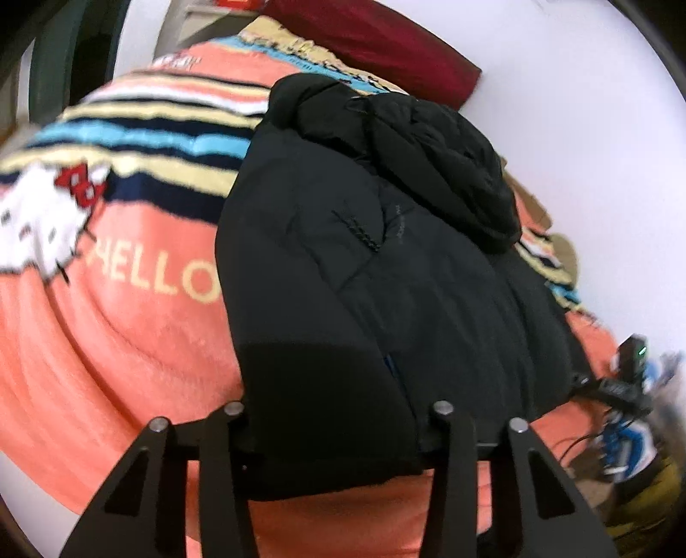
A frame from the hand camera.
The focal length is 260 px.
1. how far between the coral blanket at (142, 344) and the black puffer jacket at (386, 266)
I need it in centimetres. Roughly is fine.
15 cm
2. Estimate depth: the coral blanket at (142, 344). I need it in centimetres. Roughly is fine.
11 cm
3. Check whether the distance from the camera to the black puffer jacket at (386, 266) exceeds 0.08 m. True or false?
true
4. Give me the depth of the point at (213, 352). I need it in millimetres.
123 mm
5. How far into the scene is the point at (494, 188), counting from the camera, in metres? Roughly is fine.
0.25 m
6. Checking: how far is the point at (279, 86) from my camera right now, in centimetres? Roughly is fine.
28 cm
